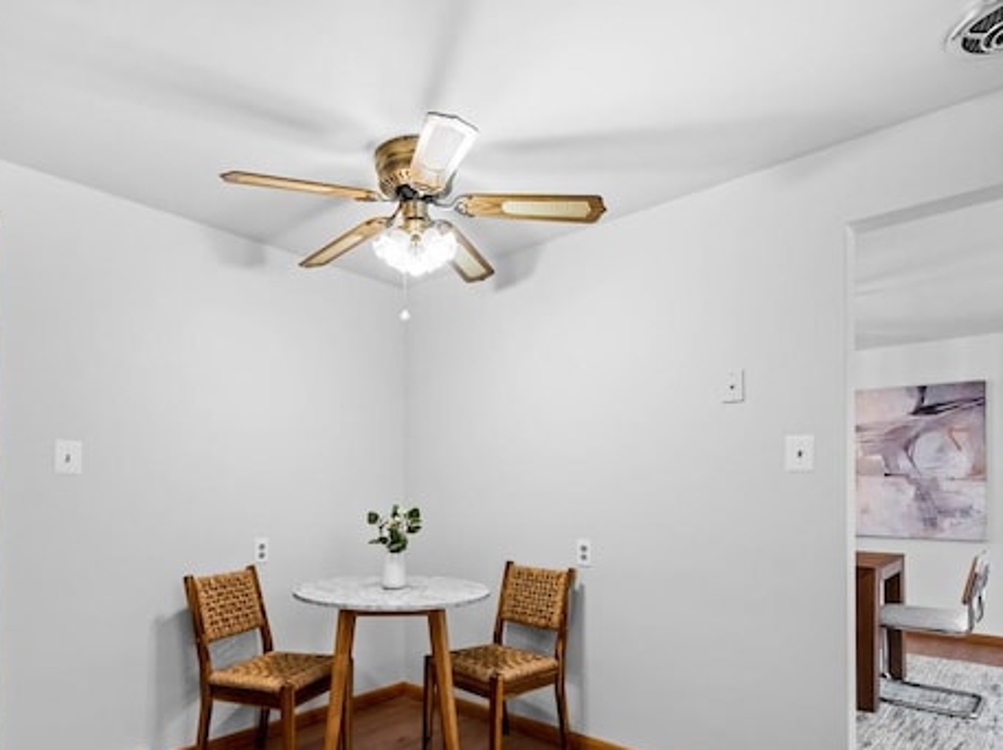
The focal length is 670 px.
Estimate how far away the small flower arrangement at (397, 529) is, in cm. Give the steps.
Opposite edges: (365, 522), (423, 522)
True size ≈ 24.1 cm
Size in pixels = 423 - 365 = 58 px
Distance from the camera = focal length · true size / size in pixels = 670 · 24.1 / 58 = 278.4 cm
